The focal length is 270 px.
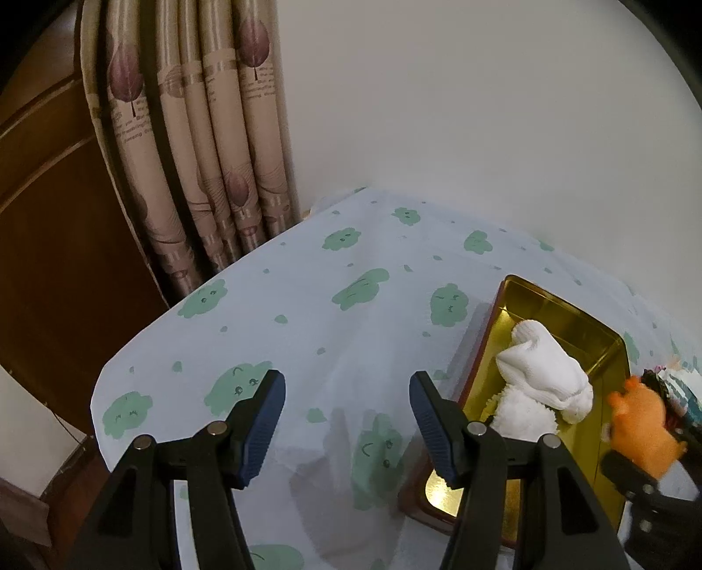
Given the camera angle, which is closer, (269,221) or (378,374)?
(378,374)

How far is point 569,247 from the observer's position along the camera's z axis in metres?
0.343

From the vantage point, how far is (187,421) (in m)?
0.177

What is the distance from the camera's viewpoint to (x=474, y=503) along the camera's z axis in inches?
1.78

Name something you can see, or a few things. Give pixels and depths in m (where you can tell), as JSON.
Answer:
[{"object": "orange toy", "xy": [641, 425]}, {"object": "fluffy ball", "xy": [527, 412], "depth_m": 0.140}, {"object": "tray", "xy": [566, 316], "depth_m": 0.220}, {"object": "sock", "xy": [544, 373], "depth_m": 0.147}, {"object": "pleated curtain", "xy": [206, 145], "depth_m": 0.460}, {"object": "white wall", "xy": [483, 110], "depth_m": 0.306}]

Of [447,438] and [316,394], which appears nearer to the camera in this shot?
[447,438]

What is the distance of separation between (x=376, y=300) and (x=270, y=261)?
146mm

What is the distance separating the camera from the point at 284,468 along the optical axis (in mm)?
158

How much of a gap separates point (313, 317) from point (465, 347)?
0.153m

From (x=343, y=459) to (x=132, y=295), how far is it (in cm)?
55.2

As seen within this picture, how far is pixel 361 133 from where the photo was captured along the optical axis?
1.525 feet

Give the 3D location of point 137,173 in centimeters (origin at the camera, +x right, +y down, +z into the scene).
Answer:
(-40.3, -24.8, 36.0)

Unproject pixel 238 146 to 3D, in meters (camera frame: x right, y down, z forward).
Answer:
(-0.248, -0.356, 0.508)

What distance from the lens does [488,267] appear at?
331 mm

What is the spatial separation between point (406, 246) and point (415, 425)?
242 mm

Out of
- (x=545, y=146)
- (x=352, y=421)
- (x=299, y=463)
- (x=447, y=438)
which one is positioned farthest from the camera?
(x=545, y=146)

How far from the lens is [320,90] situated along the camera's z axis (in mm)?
443

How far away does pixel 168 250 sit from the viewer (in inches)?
19.50
